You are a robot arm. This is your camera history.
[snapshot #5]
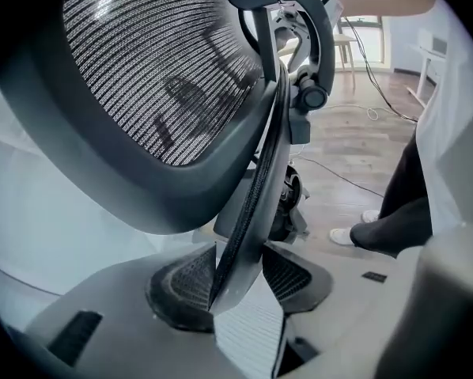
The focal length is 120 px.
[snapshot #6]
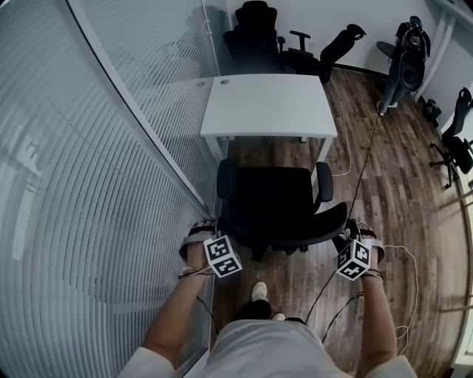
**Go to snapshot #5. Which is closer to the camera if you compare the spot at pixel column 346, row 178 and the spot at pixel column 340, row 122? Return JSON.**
{"estimate": "spot at pixel column 346, row 178"}

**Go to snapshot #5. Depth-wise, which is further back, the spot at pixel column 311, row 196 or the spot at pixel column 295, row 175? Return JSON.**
{"estimate": "spot at pixel column 311, row 196"}

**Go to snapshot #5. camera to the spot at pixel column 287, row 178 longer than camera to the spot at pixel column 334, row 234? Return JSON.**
{"estimate": false}

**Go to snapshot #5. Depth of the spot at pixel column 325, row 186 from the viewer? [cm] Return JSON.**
{"estimate_cm": 95.8}

